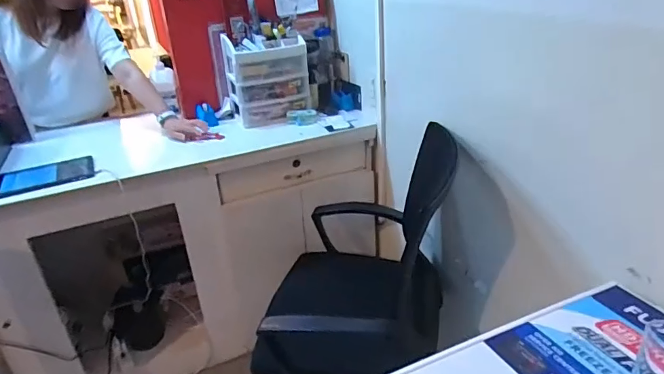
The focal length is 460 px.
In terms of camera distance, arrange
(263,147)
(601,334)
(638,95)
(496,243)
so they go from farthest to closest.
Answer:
(263,147) → (496,243) → (638,95) → (601,334)

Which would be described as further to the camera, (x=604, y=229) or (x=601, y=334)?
(x=604, y=229)

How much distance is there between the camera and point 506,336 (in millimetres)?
691

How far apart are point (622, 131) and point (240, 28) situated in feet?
3.733

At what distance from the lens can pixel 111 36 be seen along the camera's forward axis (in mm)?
1522

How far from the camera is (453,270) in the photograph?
1.346 m

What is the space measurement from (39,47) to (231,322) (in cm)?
112.7

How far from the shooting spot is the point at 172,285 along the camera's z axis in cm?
163.4

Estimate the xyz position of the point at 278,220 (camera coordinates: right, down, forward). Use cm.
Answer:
(-18.0, 11.3, 153.5)

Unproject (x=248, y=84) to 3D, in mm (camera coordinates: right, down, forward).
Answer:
(-271, -333, 1485)

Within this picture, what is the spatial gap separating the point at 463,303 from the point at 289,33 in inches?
39.47

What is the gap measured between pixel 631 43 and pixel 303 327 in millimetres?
854

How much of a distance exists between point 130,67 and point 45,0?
0.298 meters

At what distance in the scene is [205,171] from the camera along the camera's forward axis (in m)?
1.384

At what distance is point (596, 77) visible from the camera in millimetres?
878

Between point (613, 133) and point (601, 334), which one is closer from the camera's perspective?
point (601, 334)

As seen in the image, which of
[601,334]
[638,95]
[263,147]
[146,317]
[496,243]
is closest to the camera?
[601,334]

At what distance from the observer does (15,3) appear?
136.3cm

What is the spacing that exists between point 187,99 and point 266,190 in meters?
0.427

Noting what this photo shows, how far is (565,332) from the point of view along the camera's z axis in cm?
69.6

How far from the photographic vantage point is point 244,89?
4.880 ft

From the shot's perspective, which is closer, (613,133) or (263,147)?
(613,133)

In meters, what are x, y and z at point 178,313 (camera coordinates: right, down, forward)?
(-0.548, 0.450, 1.630)
